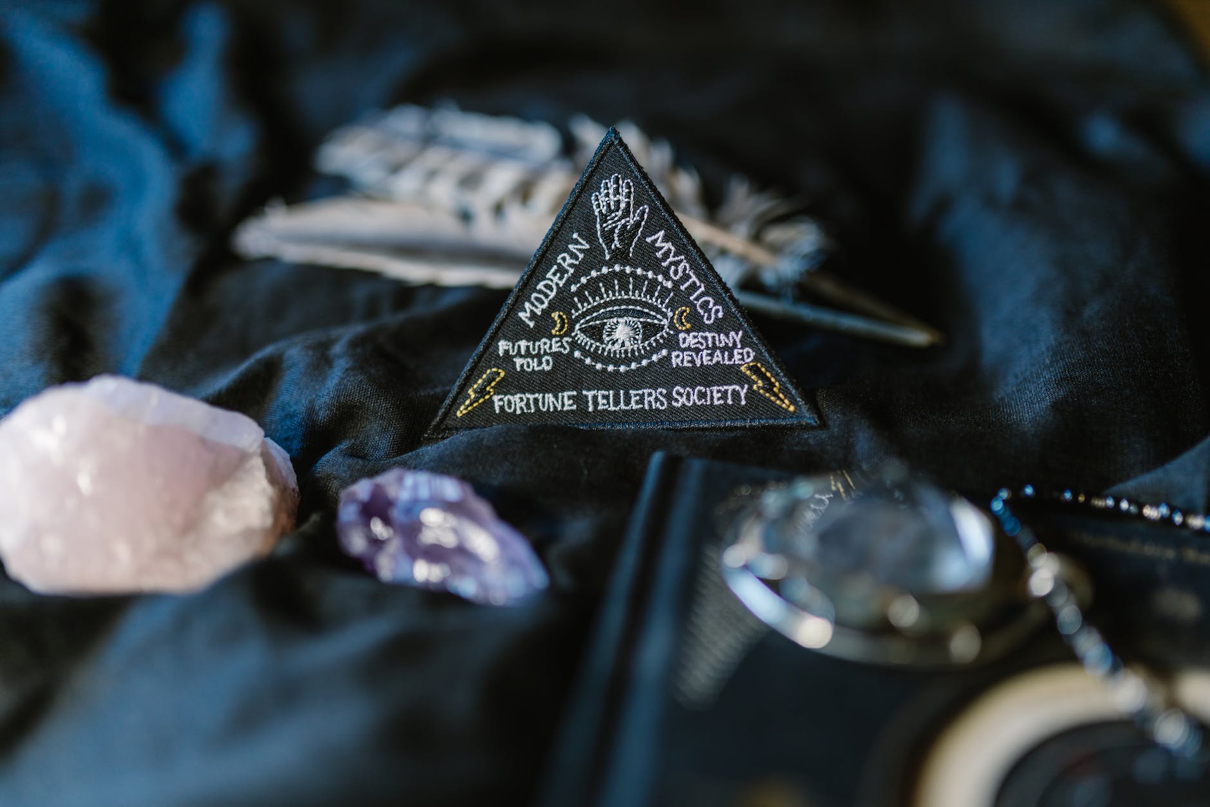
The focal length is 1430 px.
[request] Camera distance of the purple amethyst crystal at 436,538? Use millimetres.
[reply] I'd say 262 mm.
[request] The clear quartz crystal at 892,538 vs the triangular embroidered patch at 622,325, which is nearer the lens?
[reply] The clear quartz crystal sits closer.
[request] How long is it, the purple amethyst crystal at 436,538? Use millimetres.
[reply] That's around 41 mm.
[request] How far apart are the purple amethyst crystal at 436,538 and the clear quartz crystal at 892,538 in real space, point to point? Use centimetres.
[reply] Estimated: 8.2 cm.
